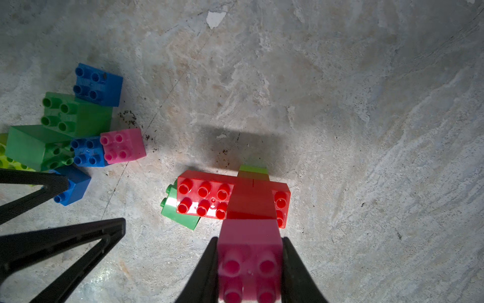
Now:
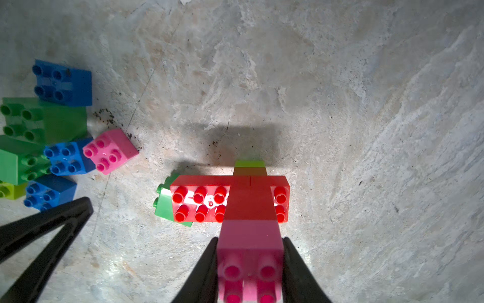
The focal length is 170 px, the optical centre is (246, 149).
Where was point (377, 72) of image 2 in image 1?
[380, 100]
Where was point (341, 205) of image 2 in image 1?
[343, 226]
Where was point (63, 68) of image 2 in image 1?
[101, 72]
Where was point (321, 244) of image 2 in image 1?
[321, 265]
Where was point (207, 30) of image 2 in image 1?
[229, 51]
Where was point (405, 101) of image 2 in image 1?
[407, 128]
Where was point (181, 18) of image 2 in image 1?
[207, 39]
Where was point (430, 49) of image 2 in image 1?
[430, 83]
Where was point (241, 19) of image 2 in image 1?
[260, 44]
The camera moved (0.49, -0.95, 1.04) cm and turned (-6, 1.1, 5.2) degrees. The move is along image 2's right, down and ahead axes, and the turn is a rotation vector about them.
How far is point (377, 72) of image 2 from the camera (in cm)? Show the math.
Same point in image 1: (380, 100)
Lens distortion: small
Without the rotation = (380, 100) rotated by (6, -1.1, -5.2) degrees = (374, 69)
Disparity in x = 374 − 377 = -3 px, too small to triangulate
Estimated depth ≈ 16.8 cm
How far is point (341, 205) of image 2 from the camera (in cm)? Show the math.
Same point in image 1: (343, 226)
Lens distortion: small, but non-square pixels can throw off triangulation
Estimated depth ≈ 20.6 cm
